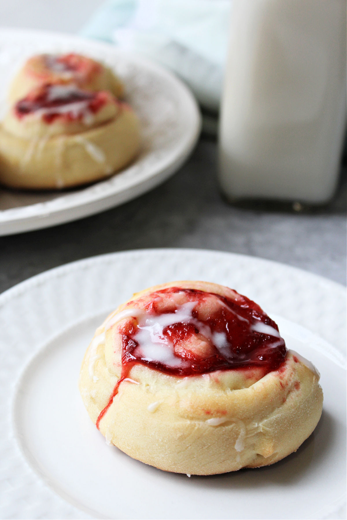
### What's the actual width across the glazed pastry near 197,381? Answer in cm.
8.8

### Roughly how far is the glazed pastry near 197,381 from the blurred pastry in background near 64,74 in the actual scene? Answer in cm.
31.5

### Would you say the glazed pastry near 197,381 or the blurred pastry in background near 64,74 is farther from the camera?
blurred pastry in background

